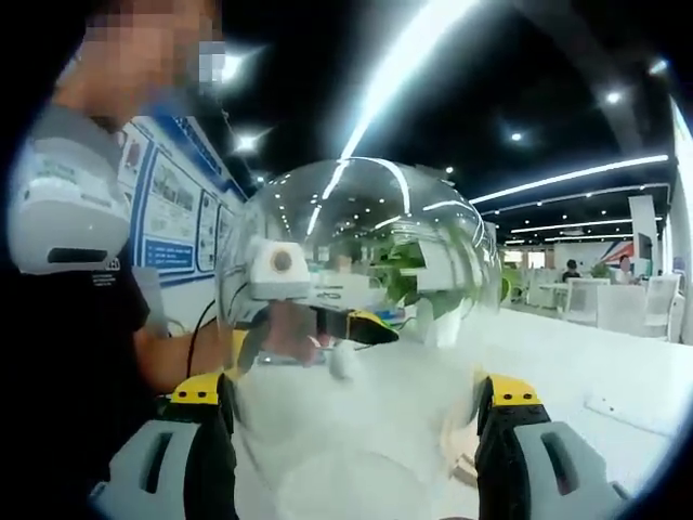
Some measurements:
Query: Which object has the greater depth, the surface at x=379, y=105 or the surface at x=532, y=223? Answer in a sentence.
Result: For the surface at x=379, y=105 versus the surface at x=532, y=223, the deeper object is the surface at x=532, y=223.
Query: Depth order question: does the surface at x=520, y=205 come after the surface at x=478, y=113 going away from the camera? Return a boolean.
Result: true
Query: From where this photo was taken, how far away is the surface at x=235, y=197? Answer in a sentence.
Result: The surface at x=235, y=197 appears at a camera distance of 4.03 metres.
Query: How far into the scene is the surface at x=199, y=152, counting from the camera? Answer in a sentence.
Result: The distance between the lens and the surface at x=199, y=152 is 2.09 metres.
Query: distance from camera to the surface at x=489, y=354? Answer in a sentence.
Result: The surface at x=489, y=354 appears at a camera distance of 0.48 metres.
